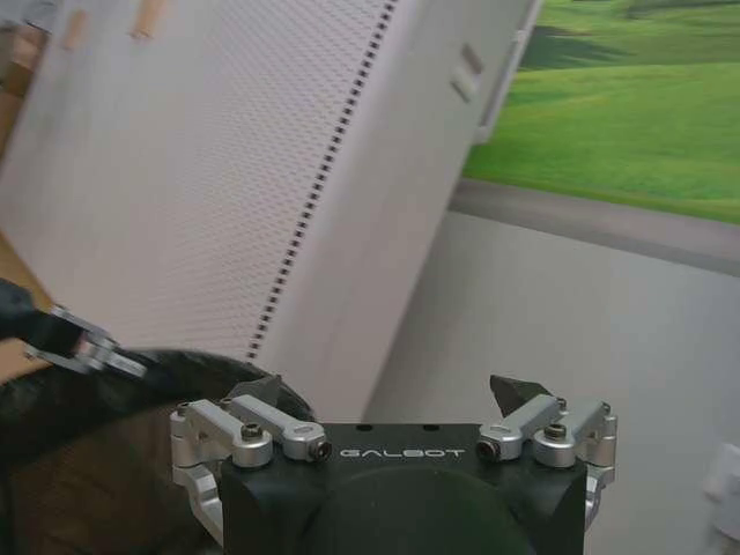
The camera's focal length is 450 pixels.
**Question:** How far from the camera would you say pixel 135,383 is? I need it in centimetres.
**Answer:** 37.5 centimetres

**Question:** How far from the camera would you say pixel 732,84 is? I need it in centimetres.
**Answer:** 77.4 centimetres

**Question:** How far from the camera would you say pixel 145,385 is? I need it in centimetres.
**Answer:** 37.9 centimetres

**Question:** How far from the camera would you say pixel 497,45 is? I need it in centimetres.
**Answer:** 75.6 centimetres

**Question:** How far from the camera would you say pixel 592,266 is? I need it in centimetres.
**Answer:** 85.5 centimetres

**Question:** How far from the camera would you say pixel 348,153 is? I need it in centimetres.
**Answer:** 60.1 centimetres

